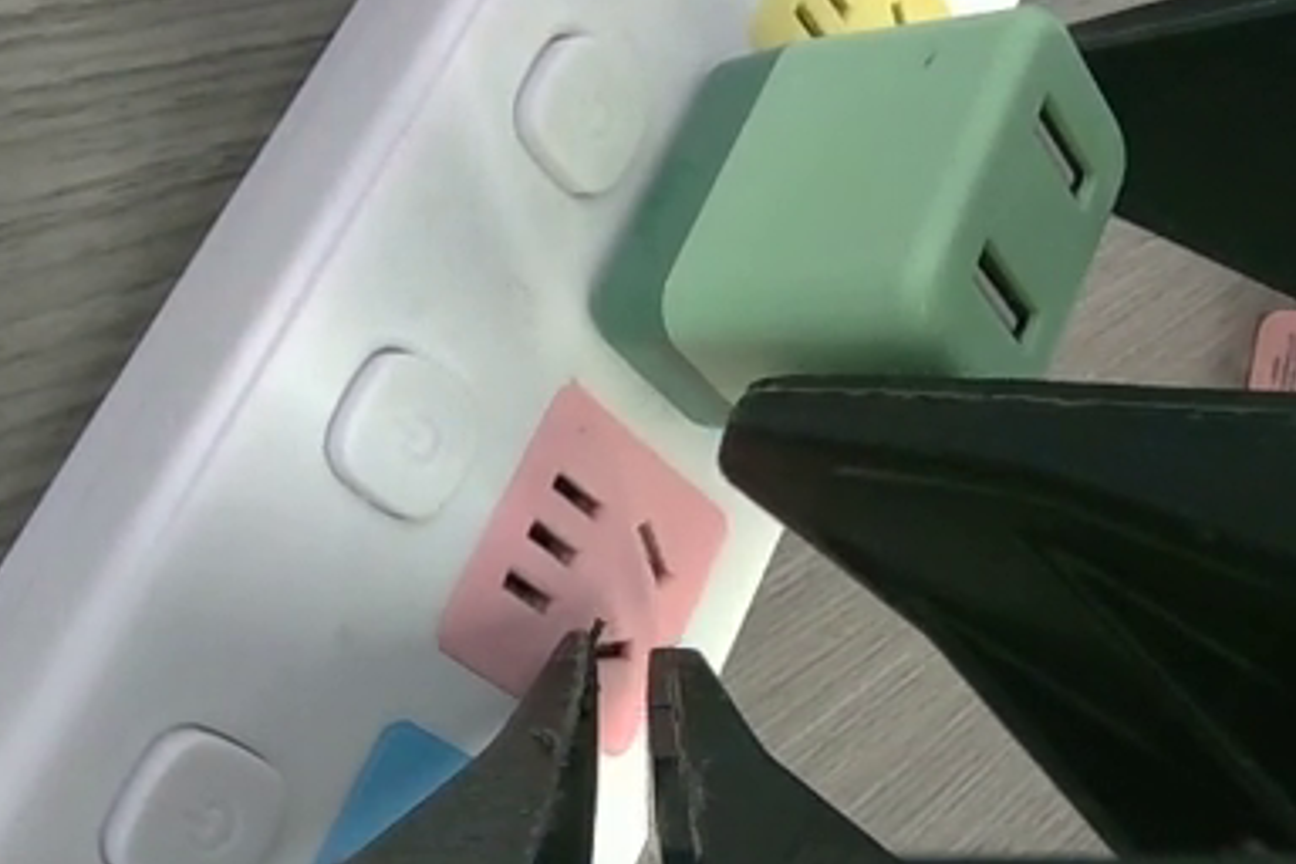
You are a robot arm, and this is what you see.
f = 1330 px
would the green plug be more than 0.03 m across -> yes
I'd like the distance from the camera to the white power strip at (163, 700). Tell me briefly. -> 0.120 m.
